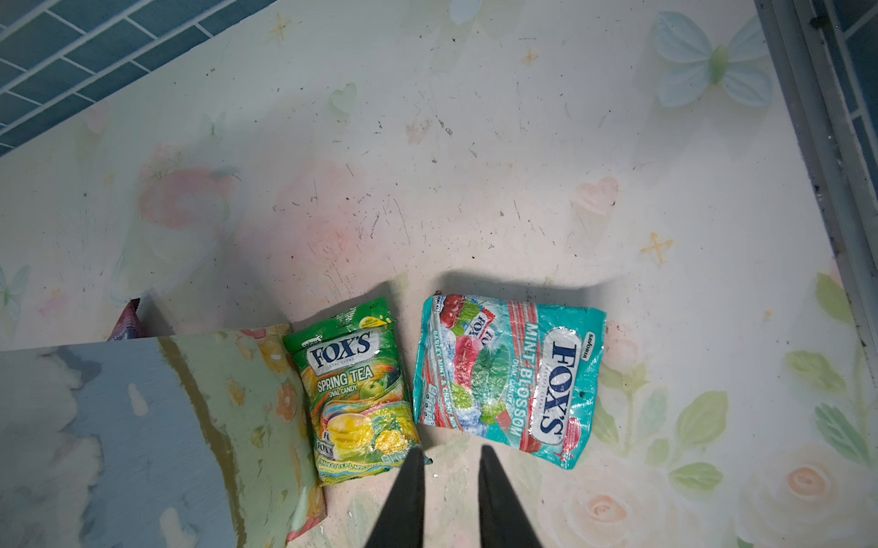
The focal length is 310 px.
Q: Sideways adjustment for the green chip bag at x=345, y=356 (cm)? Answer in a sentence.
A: Measured sideways from the fingers, the position of the green chip bag at x=345, y=356 is 10 cm to the left.
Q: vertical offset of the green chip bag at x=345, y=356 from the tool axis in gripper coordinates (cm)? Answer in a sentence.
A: For the arm to point straight at the green chip bag at x=345, y=356, its up/down shift in the end effector's frame is 11 cm down.
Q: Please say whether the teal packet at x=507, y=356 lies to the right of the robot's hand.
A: Yes.
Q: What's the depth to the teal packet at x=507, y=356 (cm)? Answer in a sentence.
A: The depth at the teal packet at x=507, y=356 is 27 cm.
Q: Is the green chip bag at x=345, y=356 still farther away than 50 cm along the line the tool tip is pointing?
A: No.
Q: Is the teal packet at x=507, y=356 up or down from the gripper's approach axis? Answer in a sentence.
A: In the gripper's frame, the vertical direction toward the teal packet at x=507, y=356 is down.
